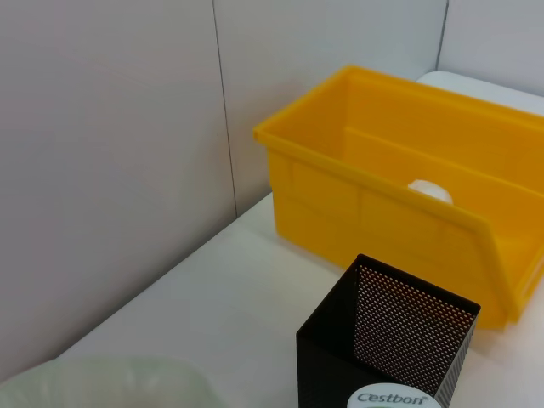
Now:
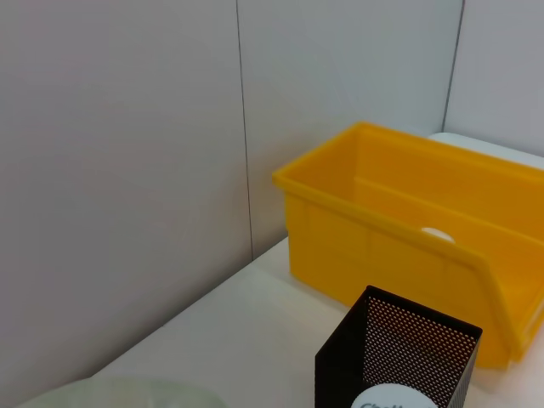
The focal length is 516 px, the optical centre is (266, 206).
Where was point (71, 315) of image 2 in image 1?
[40, 289]
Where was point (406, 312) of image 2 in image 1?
[400, 283]
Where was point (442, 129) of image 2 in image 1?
[436, 67]
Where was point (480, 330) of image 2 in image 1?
[478, 306]
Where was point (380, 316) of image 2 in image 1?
[372, 286]
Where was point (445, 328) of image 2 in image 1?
[441, 302]
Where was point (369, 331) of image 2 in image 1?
[360, 299]
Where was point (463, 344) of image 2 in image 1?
[460, 320]
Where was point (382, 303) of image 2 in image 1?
[374, 272]
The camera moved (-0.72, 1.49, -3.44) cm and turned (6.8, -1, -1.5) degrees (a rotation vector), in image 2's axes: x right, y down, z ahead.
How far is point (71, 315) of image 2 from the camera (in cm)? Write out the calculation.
Same point in image 1: (40, 289)
Lens distortion: small
Without the rotation = (40, 289) rotated by (-6.8, 1, 1.5) degrees = (42, 346)
Parallax in y = 346 − 315 = 31 px
Pixels from centre = 346 − 206 = 140 px
Depth = (focal length × move down − pixels from centre × move ahead) ÷ parallax = (516 × 1.49 − 140 × (-3.44)) ÷ 31 = (768.84 − (-481.6)) ÷ 31 = 1250.44 ÷ 31 = 40.3 cm
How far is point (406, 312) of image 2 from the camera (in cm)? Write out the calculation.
Same point in image 1: (400, 283)
Lens distortion: small
Without the rotation = (400, 283) rotated by (-6.8, 1, 1.5) degrees = (410, 351)
Parallax in y = 351 − 312 = 39 px
Pixels from centre = 351 − 206 = 145 px
Depth = (focal length × move down − pixels from centre × move ahead) ÷ parallax = (516 × 1.49 − 145 × (-3.44)) ÷ 39 = (768.84 − (-498.8)) ÷ 39 = 1267.64 ÷ 39 = 32.5 cm
